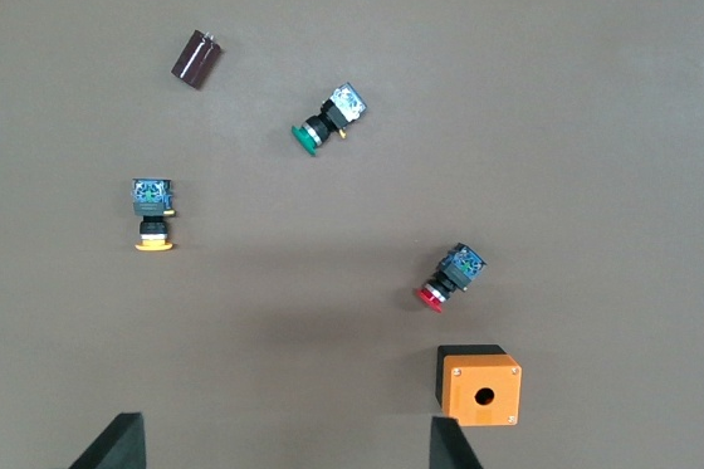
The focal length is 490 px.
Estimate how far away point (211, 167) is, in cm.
54.3
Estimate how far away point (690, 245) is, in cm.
56.6
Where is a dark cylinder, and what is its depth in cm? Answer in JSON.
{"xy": [192, 66], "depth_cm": 49.9}
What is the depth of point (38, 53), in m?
0.517
